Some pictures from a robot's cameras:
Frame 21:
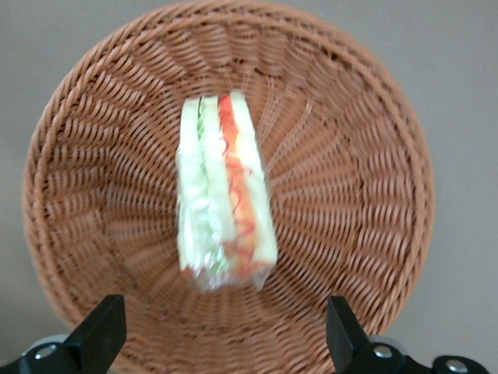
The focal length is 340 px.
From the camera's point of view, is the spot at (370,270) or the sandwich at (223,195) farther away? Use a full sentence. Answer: Of the sandwich at (223,195) and the spot at (370,270), the more distant from the viewpoint is the spot at (370,270).
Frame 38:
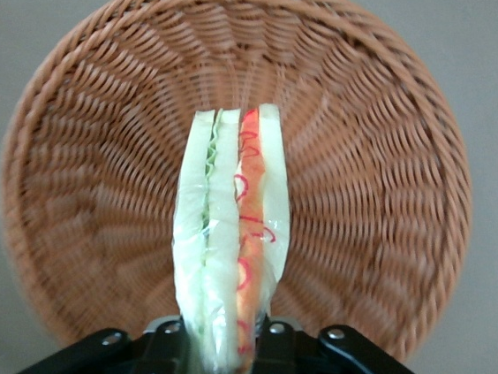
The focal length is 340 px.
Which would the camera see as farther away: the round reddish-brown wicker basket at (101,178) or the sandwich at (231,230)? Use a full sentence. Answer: Checking the round reddish-brown wicker basket at (101,178) against the sandwich at (231,230), the farther from the camera turns out to be the round reddish-brown wicker basket.
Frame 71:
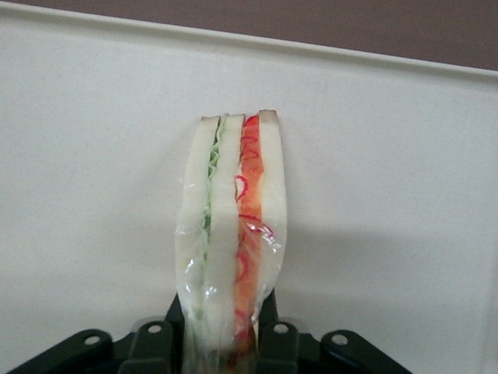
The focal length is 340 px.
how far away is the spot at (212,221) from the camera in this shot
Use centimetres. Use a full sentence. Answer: The spot at (212,221) is at a depth of 13.8 cm.
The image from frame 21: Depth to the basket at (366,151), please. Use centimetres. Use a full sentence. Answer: Seen from the camera, the basket at (366,151) lies at a depth of 27.1 cm.
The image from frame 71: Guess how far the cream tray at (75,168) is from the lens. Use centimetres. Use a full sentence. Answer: Seen from the camera, the cream tray at (75,168) lies at a depth of 20.9 cm.
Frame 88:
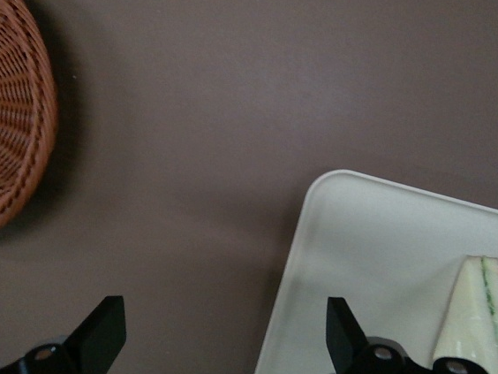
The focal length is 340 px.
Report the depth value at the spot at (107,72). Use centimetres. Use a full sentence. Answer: Looking through the camera, the spot at (107,72) is about 34.5 cm away.
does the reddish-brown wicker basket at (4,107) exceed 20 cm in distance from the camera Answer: yep
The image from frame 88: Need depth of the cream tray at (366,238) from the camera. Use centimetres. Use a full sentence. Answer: The cream tray at (366,238) has a depth from the camera of 32.1 cm.
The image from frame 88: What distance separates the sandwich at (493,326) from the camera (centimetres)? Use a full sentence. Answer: The range from the camera to the sandwich at (493,326) is 26.2 cm.
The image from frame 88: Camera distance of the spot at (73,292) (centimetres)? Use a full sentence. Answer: The camera is separated from the spot at (73,292) by 38.2 cm.
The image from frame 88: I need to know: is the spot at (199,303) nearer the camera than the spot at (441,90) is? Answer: nope
